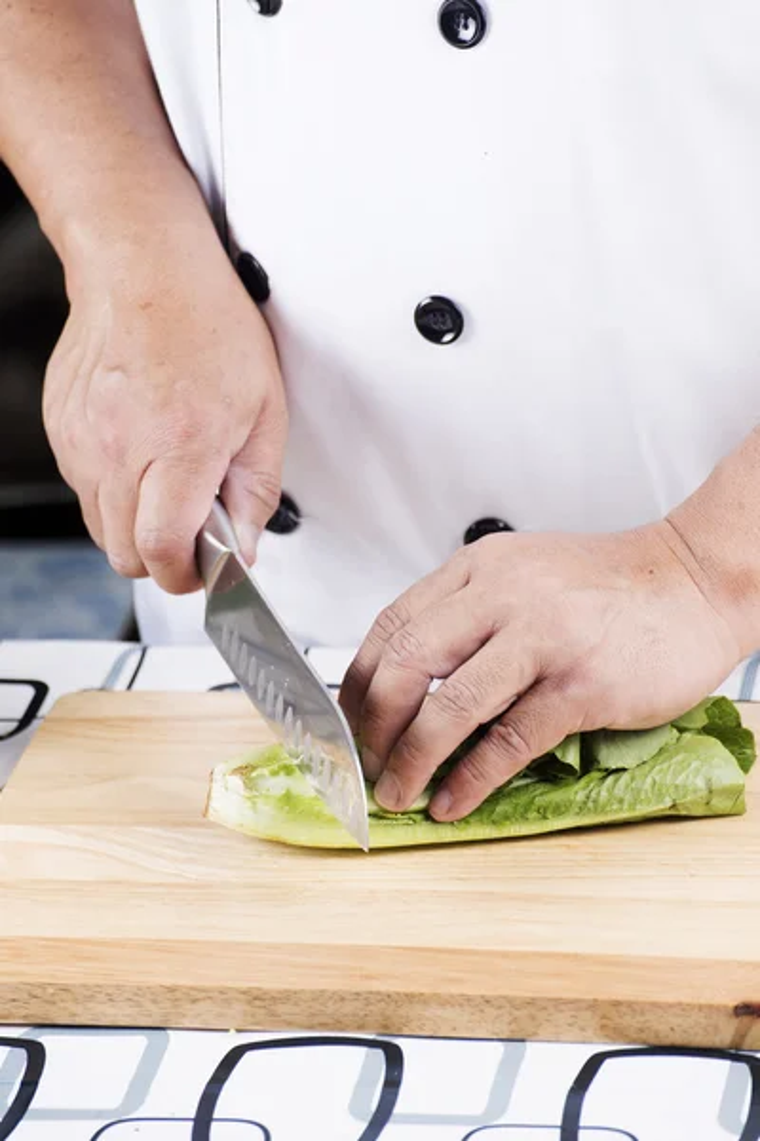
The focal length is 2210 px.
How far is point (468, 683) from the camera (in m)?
0.747
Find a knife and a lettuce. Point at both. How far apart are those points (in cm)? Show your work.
Knife: at (278, 674), depth ≈ 75.5 cm
Lettuce: at (523, 801), depth ≈ 78.3 cm
Gap across the image ≈ 9.7 cm
Depth gap = 78.3 − 75.5 = 2.8 cm
Straight-line distance = √(gap across the image² + depth gap²) = √(9.7² + 2.8²) = 10.1 cm
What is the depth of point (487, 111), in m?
0.792
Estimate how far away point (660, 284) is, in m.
0.803
